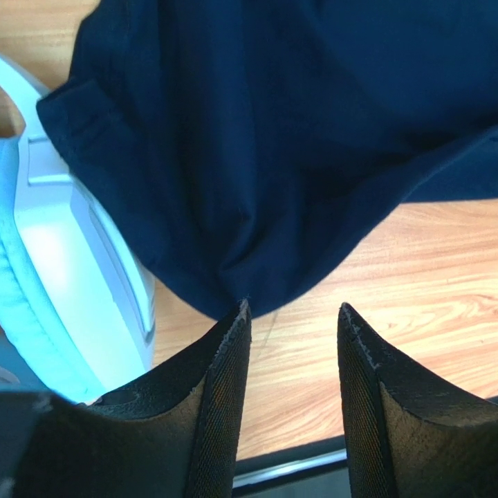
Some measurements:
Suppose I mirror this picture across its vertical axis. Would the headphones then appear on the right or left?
Right.
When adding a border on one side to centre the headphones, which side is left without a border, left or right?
Right.
